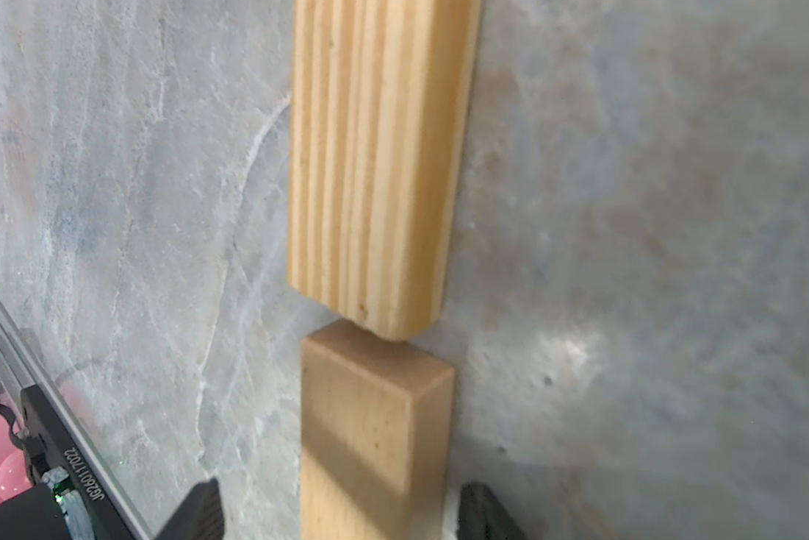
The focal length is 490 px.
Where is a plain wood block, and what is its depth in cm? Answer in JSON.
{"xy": [374, 494], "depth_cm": 9.6}
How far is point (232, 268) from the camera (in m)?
0.144
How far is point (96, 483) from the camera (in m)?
0.270
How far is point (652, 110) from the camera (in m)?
0.066
